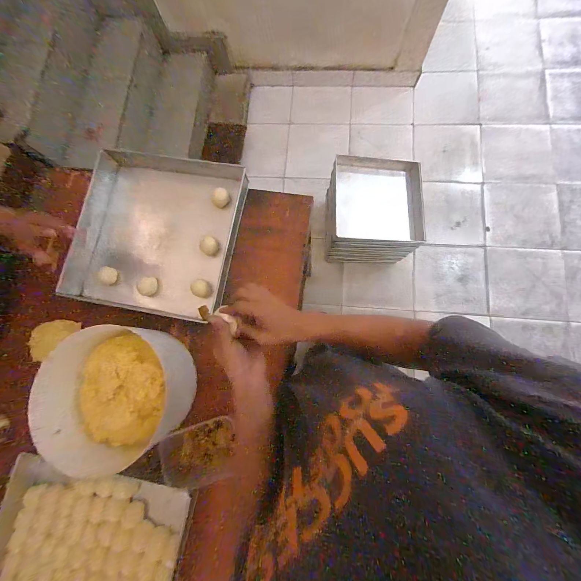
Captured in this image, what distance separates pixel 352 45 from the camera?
5.118ft

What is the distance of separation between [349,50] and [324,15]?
226 millimetres

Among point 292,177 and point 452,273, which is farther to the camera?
point 292,177

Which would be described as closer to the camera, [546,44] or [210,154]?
[210,154]

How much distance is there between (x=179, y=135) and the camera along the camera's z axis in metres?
1.42

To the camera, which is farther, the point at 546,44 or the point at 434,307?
the point at 546,44

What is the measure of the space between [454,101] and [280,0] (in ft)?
3.97

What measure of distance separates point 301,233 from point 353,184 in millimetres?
673

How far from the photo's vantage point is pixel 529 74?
1521 mm

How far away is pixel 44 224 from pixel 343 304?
1.31 meters

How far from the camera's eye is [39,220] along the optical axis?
56.0cm

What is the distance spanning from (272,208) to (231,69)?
1503 mm

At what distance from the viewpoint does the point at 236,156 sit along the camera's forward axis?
1.63 m

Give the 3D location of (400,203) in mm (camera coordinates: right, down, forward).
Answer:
(547, -432, 1264)

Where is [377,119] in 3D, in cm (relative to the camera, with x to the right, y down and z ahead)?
(57.8, -113.5, 168.4)

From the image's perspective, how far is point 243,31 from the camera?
151.7 centimetres

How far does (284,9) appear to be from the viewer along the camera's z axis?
148.0 cm

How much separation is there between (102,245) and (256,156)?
124.7 centimetres

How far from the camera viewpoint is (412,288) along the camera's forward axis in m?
1.50

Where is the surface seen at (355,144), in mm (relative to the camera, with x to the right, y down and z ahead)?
(440, -991, 1717)

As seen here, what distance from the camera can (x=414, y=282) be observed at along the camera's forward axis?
1495 millimetres
